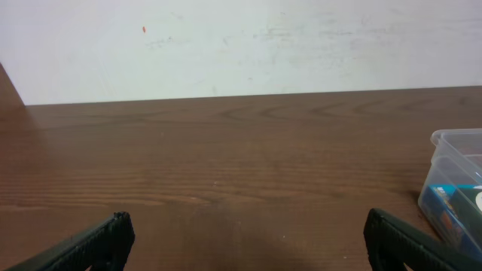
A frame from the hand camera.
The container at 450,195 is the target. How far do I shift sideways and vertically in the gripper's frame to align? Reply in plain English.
The gripper should go 21.7 cm right and 9.4 cm down.
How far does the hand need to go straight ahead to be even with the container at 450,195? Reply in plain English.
Something like 12.9 cm.
